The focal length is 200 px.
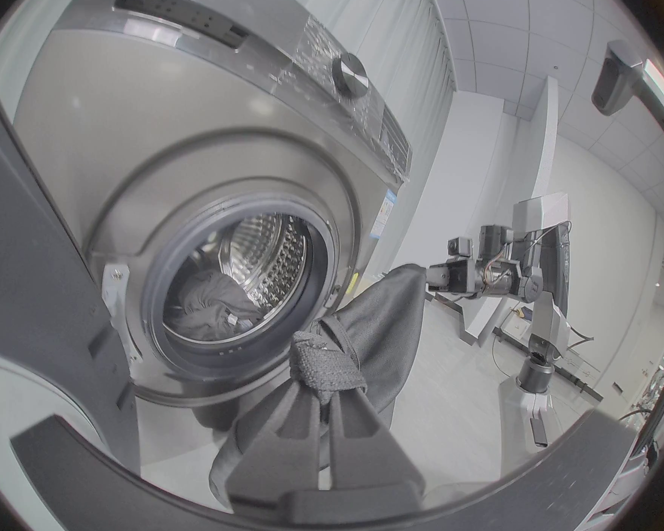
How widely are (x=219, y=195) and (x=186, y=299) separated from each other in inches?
14.23

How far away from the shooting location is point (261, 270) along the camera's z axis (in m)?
0.618

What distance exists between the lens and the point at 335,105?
7.60 inches

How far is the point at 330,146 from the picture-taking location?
22.6 cm

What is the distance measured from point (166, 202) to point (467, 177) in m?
2.746

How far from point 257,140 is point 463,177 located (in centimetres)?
263.9

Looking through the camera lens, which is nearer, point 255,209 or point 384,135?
point 255,209

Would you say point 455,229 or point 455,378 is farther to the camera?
point 455,229

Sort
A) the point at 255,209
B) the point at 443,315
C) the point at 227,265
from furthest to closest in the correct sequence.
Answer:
the point at 443,315 > the point at 227,265 > the point at 255,209

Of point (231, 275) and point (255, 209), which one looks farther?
point (231, 275)

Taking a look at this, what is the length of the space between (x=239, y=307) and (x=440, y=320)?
78.46 inches

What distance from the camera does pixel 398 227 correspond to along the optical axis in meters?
2.126

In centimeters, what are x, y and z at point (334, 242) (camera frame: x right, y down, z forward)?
(0.5, -4.1, 35.2)

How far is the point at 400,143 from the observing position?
0.352 meters

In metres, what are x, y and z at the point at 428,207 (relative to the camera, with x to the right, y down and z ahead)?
(1.193, -0.712, 2.237)

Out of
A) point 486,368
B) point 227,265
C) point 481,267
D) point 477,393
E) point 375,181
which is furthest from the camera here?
point 486,368

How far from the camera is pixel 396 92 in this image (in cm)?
100.8

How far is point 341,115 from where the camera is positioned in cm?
20.8

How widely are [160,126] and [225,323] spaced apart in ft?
1.506

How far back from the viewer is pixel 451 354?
128.6 centimetres

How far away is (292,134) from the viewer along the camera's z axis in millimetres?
182

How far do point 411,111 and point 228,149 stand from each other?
5.672 feet

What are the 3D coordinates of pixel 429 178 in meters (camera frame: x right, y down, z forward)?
(1.231, -1.076, 2.175)
